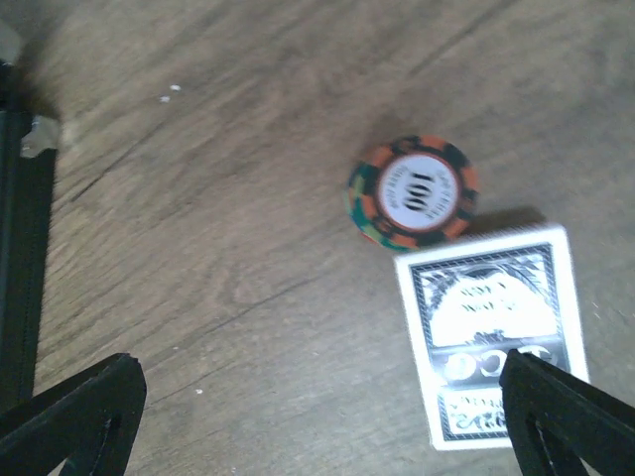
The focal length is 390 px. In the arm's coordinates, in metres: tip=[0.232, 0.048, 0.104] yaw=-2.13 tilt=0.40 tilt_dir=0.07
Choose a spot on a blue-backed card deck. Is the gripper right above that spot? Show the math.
Blue-backed card deck: at (491, 332)
Spot straight below the gripper: (368, 287)
Gap right in the picture ≈ 0.053 m
Gap up in the picture ≈ -0.012 m
Picture right, in the arm's axes = (cos(yaw), sin(yaw)) = (cos(-2.13), sin(-2.13)) = (-0.531, -0.848)
Picture up, in the arm's axes = (-sin(yaw), cos(yaw)) = (0.848, -0.531)
Move = gap right * picture right + gap up * picture up = 0.053 * (-0.531, -0.848) + (-0.012) * (0.848, -0.531) = (-0.038, -0.039) m
Goal = tip + move = (0.232, 0.048) + (-0.038, -0.039) = (0.194, 0.009) m
Distance to move = sqrt((-0.038)^2 + (-0.039)^2) = 0.054 m
Lined up (within 0.02 m)? 0.054 >= 0.02, so no
